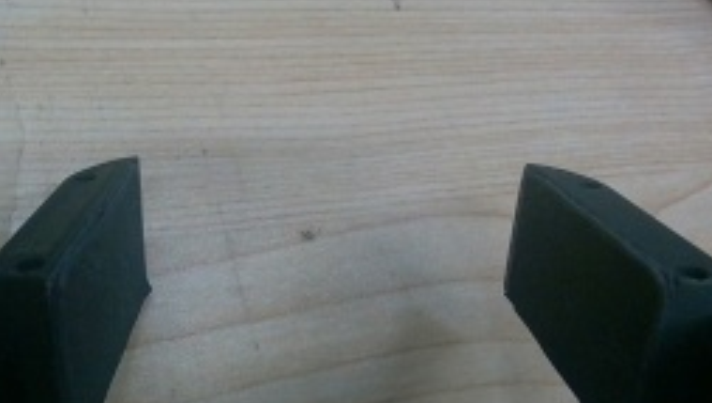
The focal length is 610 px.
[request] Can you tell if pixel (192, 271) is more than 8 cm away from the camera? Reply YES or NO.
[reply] YES
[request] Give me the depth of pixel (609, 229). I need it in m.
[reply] approximately 0.083 m
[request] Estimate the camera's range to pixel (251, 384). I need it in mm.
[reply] approximately 100 mm
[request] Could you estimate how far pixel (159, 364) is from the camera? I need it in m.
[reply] approximately 0.097 m
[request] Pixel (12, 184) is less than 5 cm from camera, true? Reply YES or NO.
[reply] NO
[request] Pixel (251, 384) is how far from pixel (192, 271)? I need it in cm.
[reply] approximately 2.2 cm
